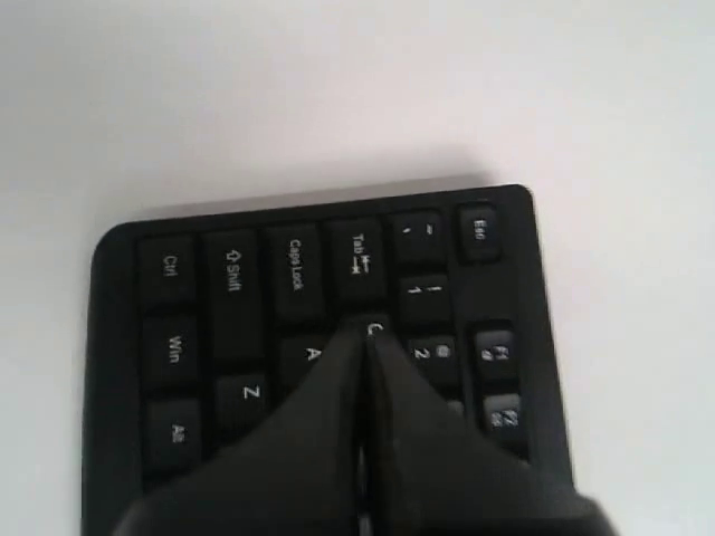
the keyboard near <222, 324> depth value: 16 centimeters.
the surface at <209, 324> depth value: 16 centimeters.
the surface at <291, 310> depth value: 16 centimeters.
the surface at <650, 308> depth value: 19 centimeters.
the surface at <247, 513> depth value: 5 centimeters.
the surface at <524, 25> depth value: 20 centimeters.
